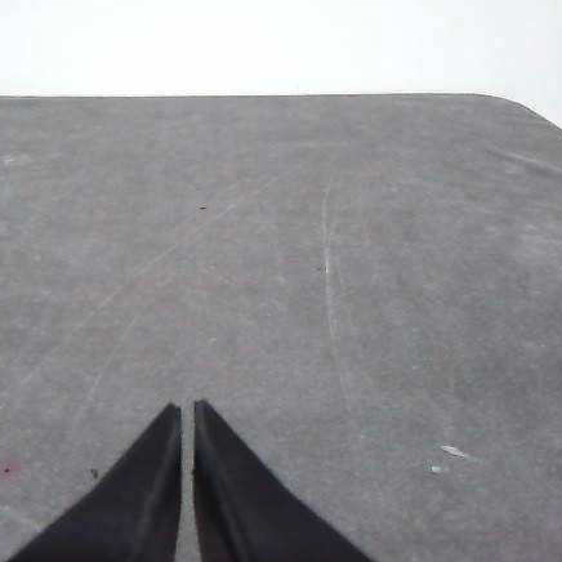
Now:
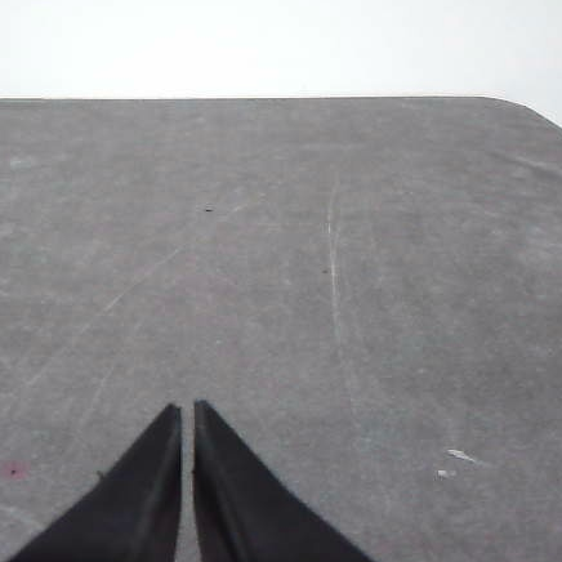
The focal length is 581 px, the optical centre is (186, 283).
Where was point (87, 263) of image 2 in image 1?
[81, 261]
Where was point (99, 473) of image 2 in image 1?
[93, 471]
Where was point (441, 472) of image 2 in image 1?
[434, 468]
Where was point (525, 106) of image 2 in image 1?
[519, 103]
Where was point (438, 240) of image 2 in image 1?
[432, 237]
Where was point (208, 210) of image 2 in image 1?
[202, 208]
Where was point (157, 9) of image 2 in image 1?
[151, 6]
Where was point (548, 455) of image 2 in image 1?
[541, 451]
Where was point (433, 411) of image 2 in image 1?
[427, 408]
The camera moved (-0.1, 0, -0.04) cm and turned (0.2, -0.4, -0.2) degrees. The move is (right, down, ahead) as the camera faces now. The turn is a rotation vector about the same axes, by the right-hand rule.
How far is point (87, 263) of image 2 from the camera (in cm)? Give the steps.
In image 1: (81, 261)
Lens distortion: small
Without the rotation = (81, 261) rotated by (-0.2, 0.4, 0.2) degrees = (85, 263)
Parallax in x = 85 - 87 = -2 px, too small to triangulate
Estimated depth: about 38.9 cm
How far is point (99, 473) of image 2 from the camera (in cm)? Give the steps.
In image 1: (93, 471)
Lens distortion: small
Without the rotation = (93, 471) rotated by (-0.2, 0.4, 0.2) degrees = (96, 473)
Parallax in x = 96 - 99 = -3 px, too small to triangulate
Estimated depth: about 24.9 cm
